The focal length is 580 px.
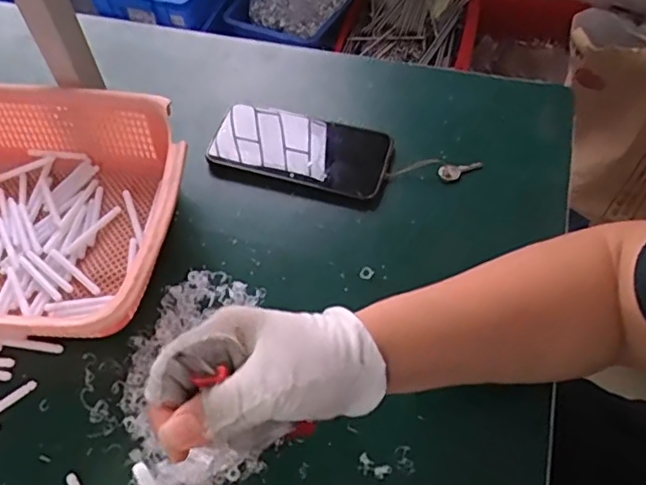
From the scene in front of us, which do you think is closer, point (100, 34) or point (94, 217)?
point (94, 217)

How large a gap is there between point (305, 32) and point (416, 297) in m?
1.158

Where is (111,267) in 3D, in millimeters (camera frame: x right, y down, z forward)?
(-176, 20, 473)

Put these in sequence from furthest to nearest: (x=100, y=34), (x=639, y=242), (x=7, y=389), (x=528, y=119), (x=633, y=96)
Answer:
(x=633, y=96) → (x=100, y=34) → (x=528, y=119) → (x=7, y=389) → (x=639, y=242)

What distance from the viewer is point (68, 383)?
42.9 cm

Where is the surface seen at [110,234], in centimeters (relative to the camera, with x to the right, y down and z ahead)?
(-18.3, -0.7, 48.8)

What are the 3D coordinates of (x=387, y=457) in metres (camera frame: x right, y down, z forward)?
(0.042, 0.143, 0.404)

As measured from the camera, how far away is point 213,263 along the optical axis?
18.91 inches

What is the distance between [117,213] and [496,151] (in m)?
0.341

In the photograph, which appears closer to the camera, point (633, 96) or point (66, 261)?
point (66, 261)

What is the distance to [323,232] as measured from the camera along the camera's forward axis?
1.612ft

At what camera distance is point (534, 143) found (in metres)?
0.539

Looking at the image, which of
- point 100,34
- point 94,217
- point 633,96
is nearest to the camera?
point 94,217

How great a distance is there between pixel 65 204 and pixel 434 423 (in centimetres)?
35.1

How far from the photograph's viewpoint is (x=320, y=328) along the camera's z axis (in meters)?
0.313

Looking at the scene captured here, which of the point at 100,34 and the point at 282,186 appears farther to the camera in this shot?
the point at 100,34

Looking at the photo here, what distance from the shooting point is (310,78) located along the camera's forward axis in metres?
0.576

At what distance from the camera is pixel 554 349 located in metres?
0.390

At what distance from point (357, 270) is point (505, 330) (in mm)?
133

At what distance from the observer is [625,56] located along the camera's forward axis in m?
0.846

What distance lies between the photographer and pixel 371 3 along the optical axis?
1.425 m

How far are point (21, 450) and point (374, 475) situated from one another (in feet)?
0.814

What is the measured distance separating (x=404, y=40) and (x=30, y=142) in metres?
1.079
